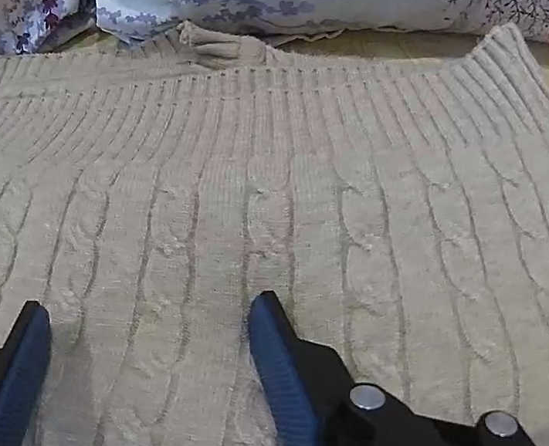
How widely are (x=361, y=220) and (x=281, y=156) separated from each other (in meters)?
0.04

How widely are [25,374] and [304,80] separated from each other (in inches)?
6.00

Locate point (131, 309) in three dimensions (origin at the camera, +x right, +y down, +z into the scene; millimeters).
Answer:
(-37, 23, 122)

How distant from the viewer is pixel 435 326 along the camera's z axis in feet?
0.38

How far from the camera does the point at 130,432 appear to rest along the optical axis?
100 mm

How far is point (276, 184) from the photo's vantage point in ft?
0.49

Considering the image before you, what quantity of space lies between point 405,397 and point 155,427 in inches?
2.31

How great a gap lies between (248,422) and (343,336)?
0.102ft

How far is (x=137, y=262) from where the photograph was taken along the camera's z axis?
132 millimetres

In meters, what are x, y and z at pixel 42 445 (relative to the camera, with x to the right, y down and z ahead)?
(-0.052, 0.055, 0.096)

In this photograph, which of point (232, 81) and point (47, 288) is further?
point (232, 81)

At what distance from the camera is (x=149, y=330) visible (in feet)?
0.39

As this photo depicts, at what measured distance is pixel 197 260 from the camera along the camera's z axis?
0.13m

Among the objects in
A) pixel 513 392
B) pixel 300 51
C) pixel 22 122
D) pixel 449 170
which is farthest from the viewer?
pixel 300 51

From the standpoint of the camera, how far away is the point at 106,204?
14.7 cm

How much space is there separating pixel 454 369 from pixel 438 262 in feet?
0.10

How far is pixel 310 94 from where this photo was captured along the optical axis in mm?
184

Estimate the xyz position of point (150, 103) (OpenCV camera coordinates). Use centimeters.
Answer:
(-5.2, -5.1, 19.3)

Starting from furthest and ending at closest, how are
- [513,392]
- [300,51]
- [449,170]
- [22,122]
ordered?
[300,51], [22,122], [449,170], [513,392]

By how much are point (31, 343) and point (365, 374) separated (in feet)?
0.26

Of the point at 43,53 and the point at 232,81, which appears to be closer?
the point at 232,81

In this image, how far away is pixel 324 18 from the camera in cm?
20.1

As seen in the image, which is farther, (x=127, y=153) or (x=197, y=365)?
(x=127, y=153)
